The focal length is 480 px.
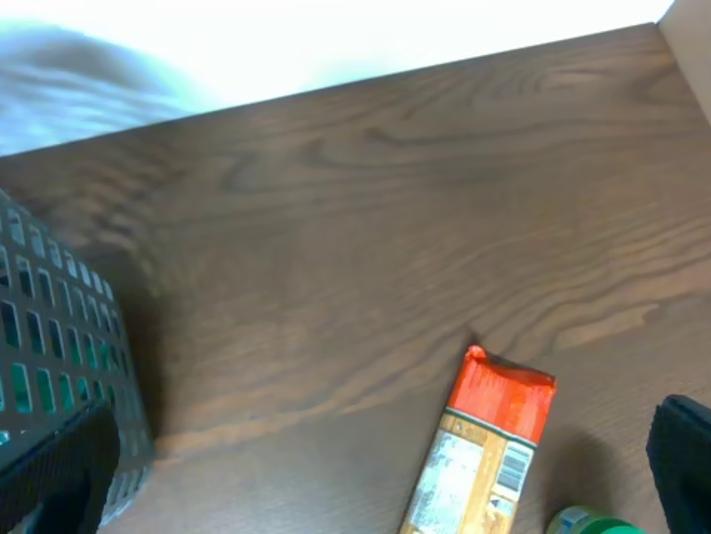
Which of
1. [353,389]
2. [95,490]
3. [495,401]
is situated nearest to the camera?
[95,490]

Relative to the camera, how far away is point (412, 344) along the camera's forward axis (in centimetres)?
46.6

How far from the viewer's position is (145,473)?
420mm

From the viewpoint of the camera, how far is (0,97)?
465 mm

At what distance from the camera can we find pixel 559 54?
55.8cm

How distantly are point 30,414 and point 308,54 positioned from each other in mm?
401

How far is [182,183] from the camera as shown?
52.4cm

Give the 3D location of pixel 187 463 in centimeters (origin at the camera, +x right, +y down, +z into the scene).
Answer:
(-15.0, 17.7, 44.3)

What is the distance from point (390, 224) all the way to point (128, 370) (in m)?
0.279

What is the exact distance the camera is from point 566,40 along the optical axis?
0.564 m

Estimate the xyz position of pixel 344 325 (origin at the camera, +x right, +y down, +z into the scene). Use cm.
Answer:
(-1.0, 5.7, 47.4)

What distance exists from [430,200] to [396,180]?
0.142 feet

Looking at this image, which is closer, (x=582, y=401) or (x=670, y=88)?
(x=582, y=401)

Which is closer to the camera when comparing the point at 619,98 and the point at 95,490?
the point at 95,490

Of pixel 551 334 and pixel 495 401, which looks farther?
pixel 551 334

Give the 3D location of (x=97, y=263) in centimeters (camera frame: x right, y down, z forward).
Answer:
(-25.9, -0.4, 50.1)

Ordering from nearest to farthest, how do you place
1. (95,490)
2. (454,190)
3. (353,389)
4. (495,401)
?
1. (95,490)
2. (495,401)
3. (353,389)
4. (454,190)

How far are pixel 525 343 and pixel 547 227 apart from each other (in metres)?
0.127

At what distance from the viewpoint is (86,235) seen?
0.510 meters

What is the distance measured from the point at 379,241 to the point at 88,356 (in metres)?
0.275

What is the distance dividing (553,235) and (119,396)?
0.428m

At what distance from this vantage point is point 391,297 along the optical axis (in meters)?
0.480

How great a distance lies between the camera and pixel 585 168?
1.687 ft
